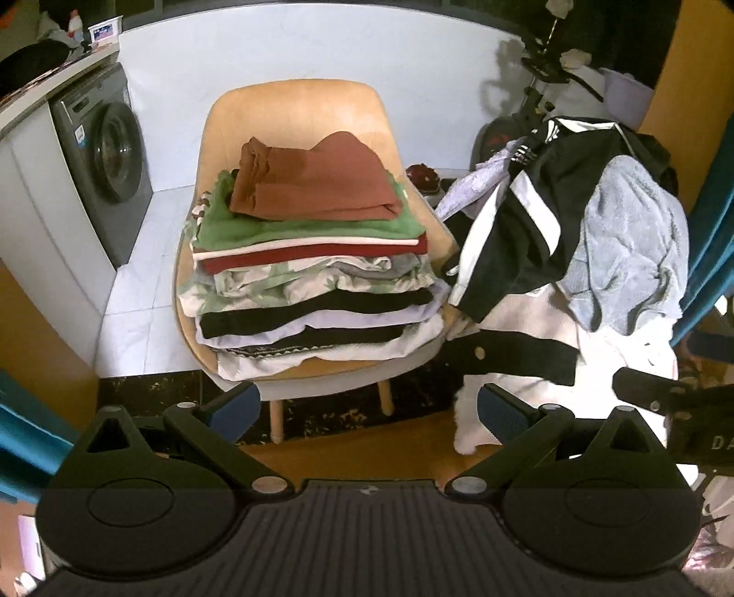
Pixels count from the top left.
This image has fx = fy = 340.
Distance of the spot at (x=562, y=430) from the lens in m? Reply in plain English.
Close to 0.07 metres.
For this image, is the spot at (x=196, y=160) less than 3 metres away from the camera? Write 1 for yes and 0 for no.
1
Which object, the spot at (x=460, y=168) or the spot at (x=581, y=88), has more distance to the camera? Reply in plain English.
It's the spot at (x=460, y=168).
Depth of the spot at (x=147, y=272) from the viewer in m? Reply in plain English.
That's 1.30 metres.
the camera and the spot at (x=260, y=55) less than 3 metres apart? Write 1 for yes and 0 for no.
1
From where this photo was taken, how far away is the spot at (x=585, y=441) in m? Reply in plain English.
Close to 0.07 metres.
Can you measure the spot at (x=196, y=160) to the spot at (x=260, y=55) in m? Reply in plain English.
Roughly 0.70 metres in a straight line.
